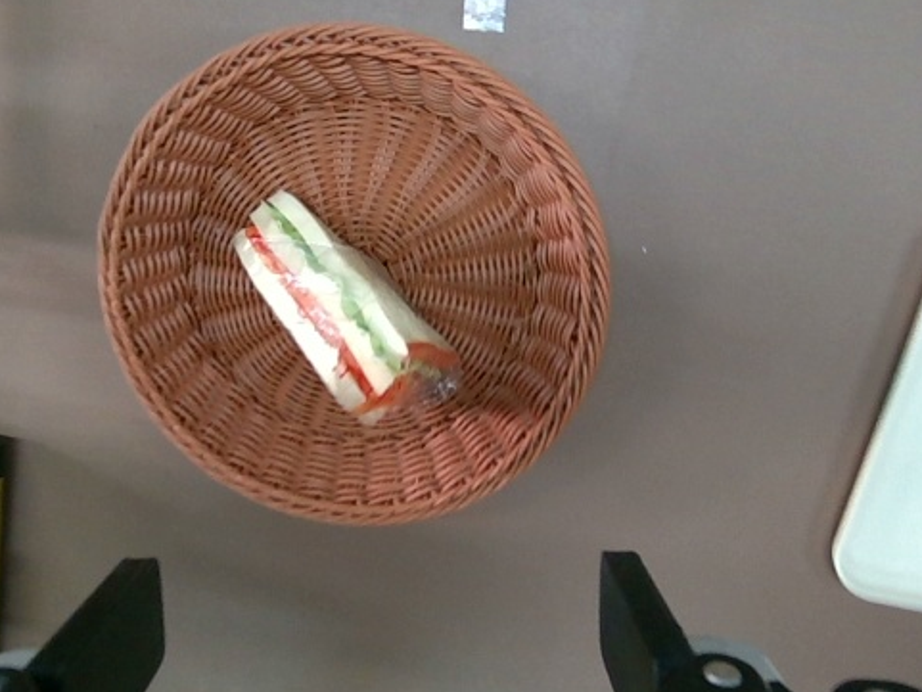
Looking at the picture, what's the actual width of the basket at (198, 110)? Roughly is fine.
0.29 m.
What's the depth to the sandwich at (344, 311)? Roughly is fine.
0.39 m.
